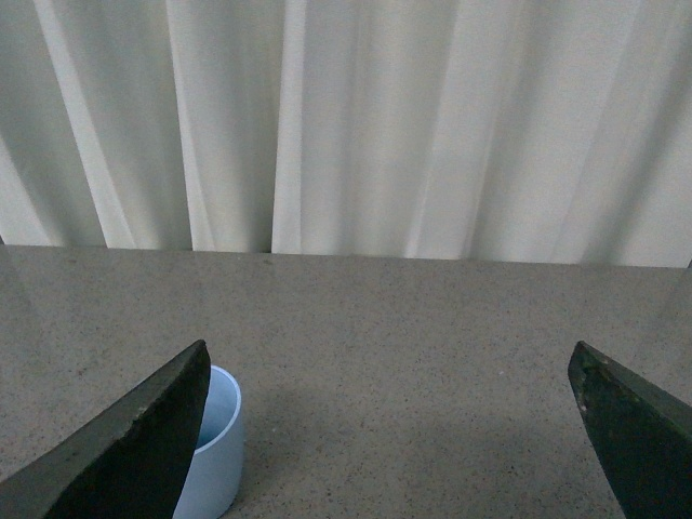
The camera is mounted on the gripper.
Operator: Give me the range from the camera to the point at <158, 461>.
1) 2 inches 2) 3 inches
Robot: 2
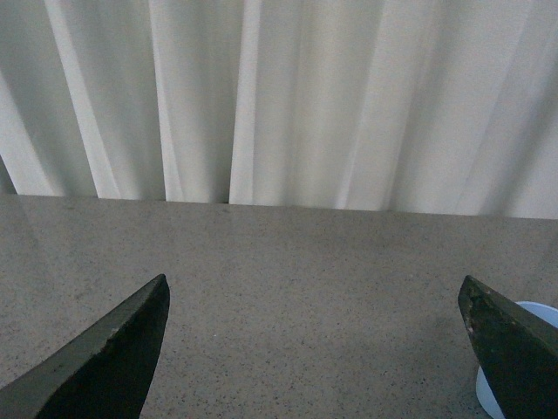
Operator: Give me the range from the camera to the point at <357, 32>.
1) 39 inches 2) 77 inches 3) 151 inches 4) 20 inches
Robot: 4
